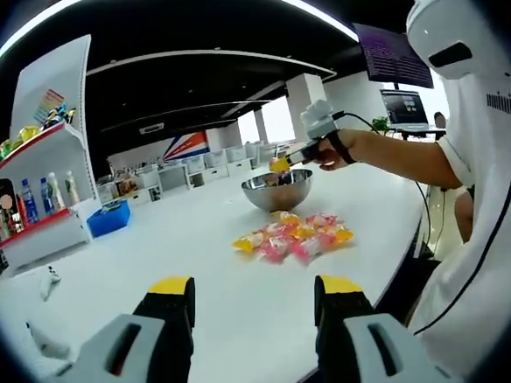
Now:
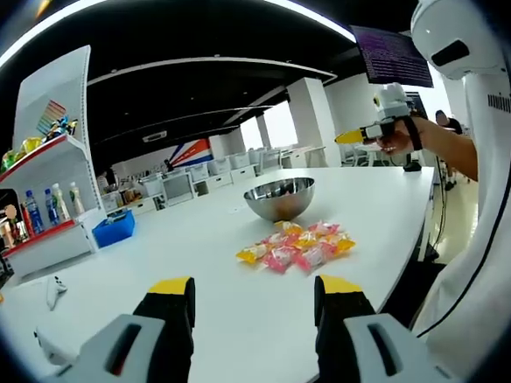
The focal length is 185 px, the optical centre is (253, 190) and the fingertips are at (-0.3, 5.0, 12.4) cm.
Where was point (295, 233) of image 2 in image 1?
[292, 223]
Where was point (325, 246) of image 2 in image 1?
[323, 236]
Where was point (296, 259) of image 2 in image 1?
[293, 248]
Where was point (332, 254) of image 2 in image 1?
[331, 244]
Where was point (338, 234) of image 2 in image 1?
[336, 225]
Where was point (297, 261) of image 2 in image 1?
[294, 250]
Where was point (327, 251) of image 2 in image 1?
[325, 241]
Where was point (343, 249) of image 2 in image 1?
[341, 240]
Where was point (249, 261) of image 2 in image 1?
[246, 250]
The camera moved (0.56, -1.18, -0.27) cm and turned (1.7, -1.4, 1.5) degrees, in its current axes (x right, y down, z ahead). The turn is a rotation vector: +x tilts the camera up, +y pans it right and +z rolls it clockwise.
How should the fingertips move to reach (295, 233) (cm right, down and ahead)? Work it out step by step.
Match in image 1: (292, 223)
Lens distortion: small
With the camera's turn undone = (292, 223) rotated by (-1.7, 1.4, -1.5) degrees = (298, 228)
Disparity in y = 228 - 233 = -5 px, too small to triangulate
Depth ≈ 36.7 cm
Right of the camera ≈ 8.6 cm
Down from the camera ≈ 9.0 cm
From the fingertips = (right, down, depth) - fingertips = (8.6, 9.0, 36.7) - (-0.3, 5.0, 12.4) = (8.9, 4.0, 24.3) cm
Would closing now pinch that exact spot? no
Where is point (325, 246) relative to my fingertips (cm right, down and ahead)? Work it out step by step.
Match in image 1: (323, 236)
Lens distortion: small
With the camera's turn undone = (323, 236) rotated by (-1.7, 1.4, -1.5) degrees = (330, 240)
Disparity in y = 240 - 246 = -6 px, too small to triangulate
Depth ≈ 29.0 cm
Right of the camera ≈ 12.3 cm
Down from the camera ≈ 9.6 cm
From the fingertips = (right, down, depth) - fingertips = (12.3, 9.6, 29.0) - (-0.3, 5.0, 12.4) = (12.6, 4.6, 16.6) cm
Would closing now pinch that exact spot? no
